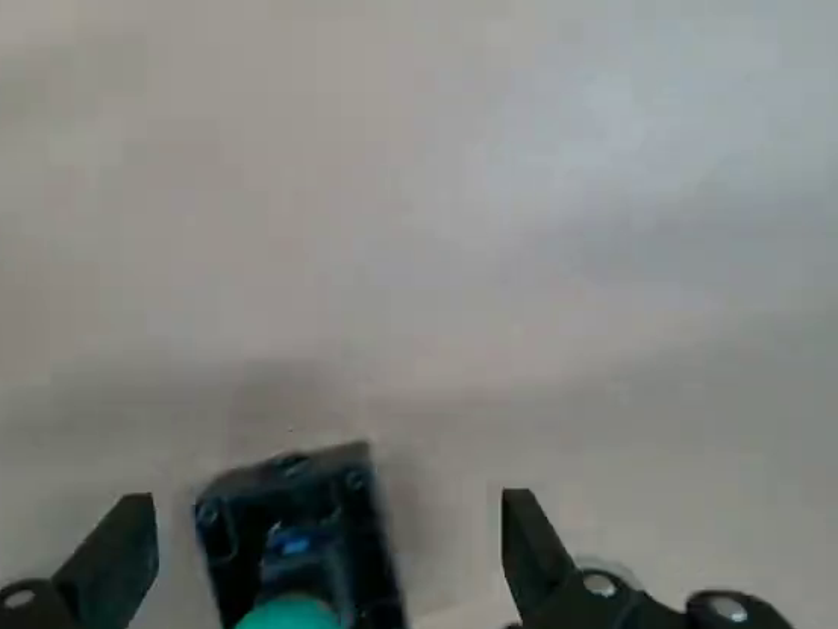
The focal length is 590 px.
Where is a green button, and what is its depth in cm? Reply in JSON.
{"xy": [287, 622], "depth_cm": 19.2}
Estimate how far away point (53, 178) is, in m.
0.258
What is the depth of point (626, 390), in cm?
24.8
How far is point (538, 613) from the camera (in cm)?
9.4
